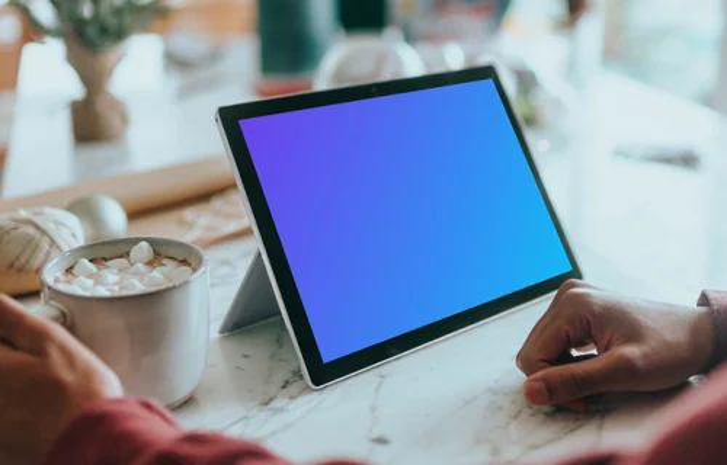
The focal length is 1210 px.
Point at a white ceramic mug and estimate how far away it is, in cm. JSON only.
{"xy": [140, 321], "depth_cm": 79.9}
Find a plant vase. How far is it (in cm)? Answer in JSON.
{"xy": [98, 93], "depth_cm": 148.2}
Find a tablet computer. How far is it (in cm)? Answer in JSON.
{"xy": [394, 215], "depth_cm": 94.2}
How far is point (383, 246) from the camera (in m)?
0.927
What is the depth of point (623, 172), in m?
1.428
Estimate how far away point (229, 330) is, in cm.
96.1
